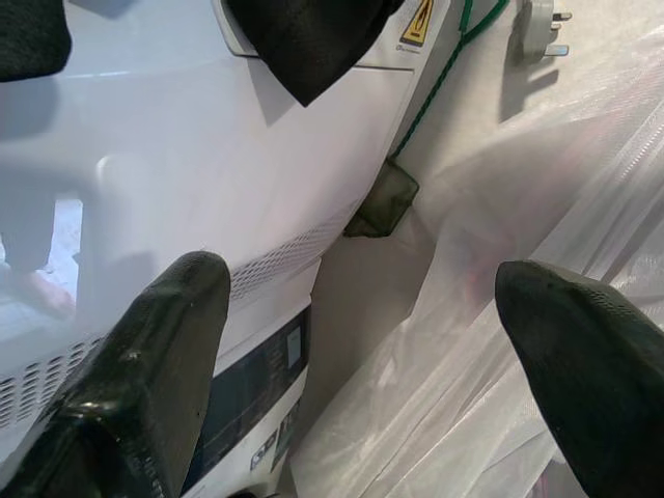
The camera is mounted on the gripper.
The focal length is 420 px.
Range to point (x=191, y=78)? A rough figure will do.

~15 cm

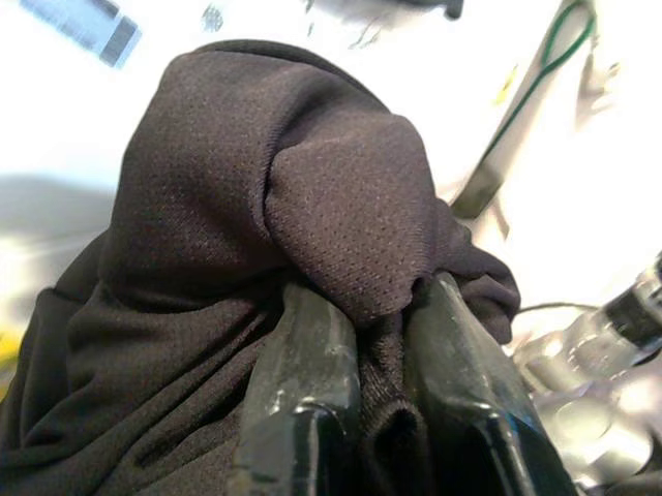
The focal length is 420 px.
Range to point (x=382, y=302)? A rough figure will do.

~7 cm

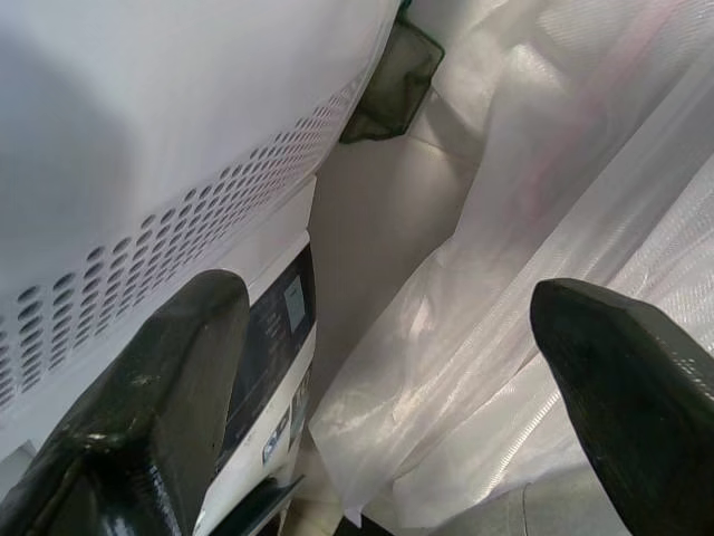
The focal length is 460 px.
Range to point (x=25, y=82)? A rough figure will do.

~7 cm

